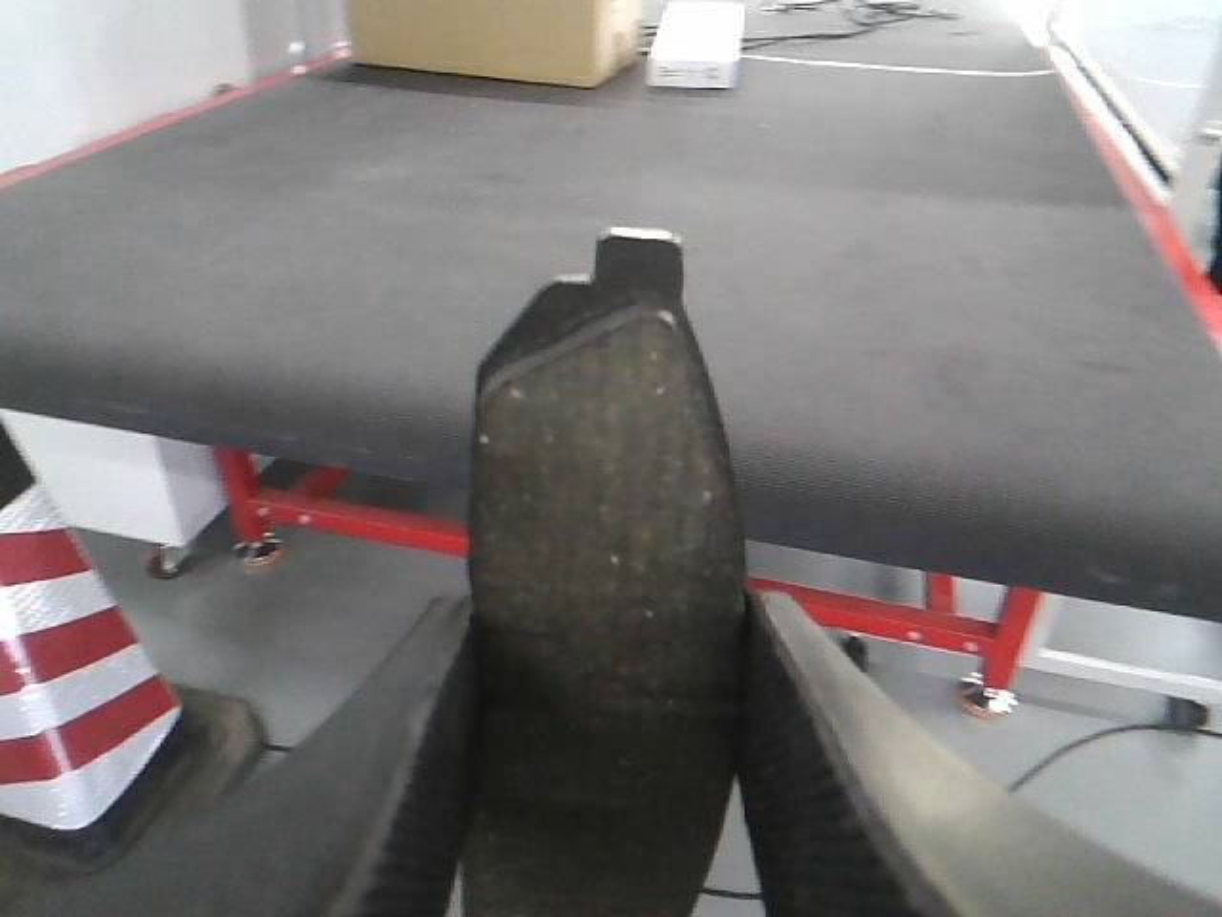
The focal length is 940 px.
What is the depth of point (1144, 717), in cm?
144.3
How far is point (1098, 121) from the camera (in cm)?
139.3
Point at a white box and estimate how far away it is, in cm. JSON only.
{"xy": [697, 46], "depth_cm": 158.8}
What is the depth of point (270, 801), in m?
0.077
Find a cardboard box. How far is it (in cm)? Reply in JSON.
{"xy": [569, 42], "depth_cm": 150.0}
